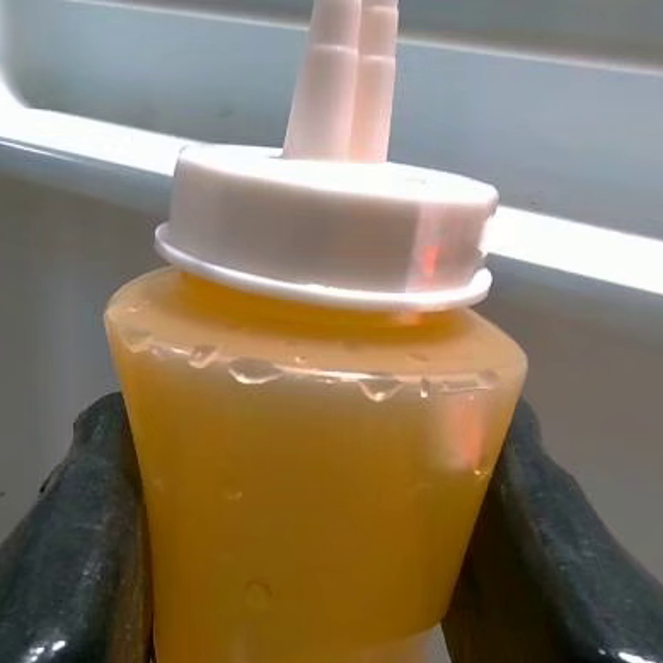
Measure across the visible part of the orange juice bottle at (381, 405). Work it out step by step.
True size ≈ 3.9 cm
Edges: (133, 431), (519, 391)
Size in pixels = √((519 - 133)² + (431 - 391)²) = 388 px
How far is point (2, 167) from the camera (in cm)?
19.8
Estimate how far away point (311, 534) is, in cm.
6.7
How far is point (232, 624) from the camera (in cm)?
7.5
